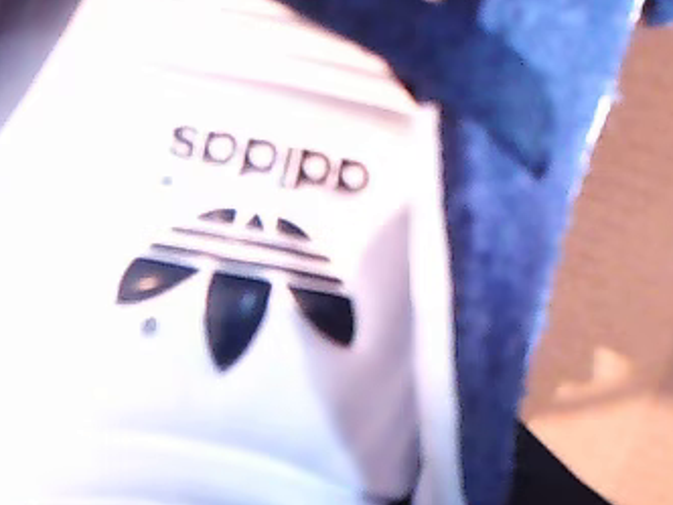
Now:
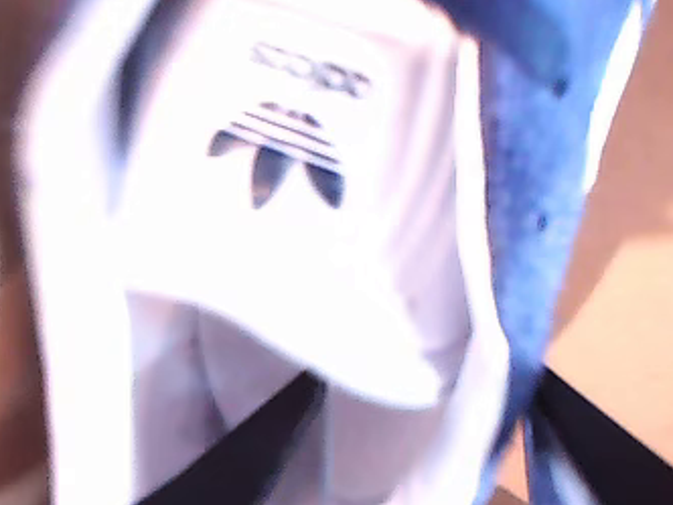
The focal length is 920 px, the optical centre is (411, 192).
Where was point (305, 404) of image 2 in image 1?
on the gripper
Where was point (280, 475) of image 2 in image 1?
on the gripper
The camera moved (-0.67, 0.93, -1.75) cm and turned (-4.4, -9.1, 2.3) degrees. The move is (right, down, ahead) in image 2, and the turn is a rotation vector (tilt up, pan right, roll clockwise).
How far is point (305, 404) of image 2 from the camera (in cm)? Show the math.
Match in image 1: it moves with the camera, so can't triangulate
Estimated depth: about 11.4 cm
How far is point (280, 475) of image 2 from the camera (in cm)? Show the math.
Match in image 1: it moves with the camera, so can't triangulate
Estimated depth: about 9.9 cm
